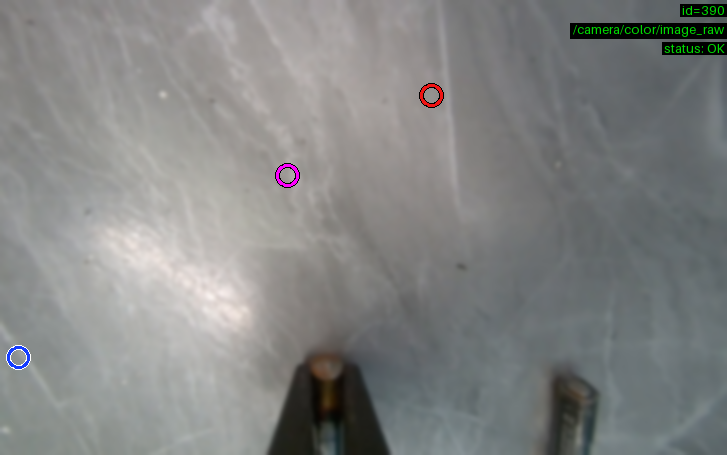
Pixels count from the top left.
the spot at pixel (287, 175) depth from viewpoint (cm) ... 8.4
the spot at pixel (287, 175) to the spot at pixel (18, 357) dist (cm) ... 10.6
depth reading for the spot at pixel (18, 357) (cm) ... 8.7
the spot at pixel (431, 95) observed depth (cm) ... 8.3
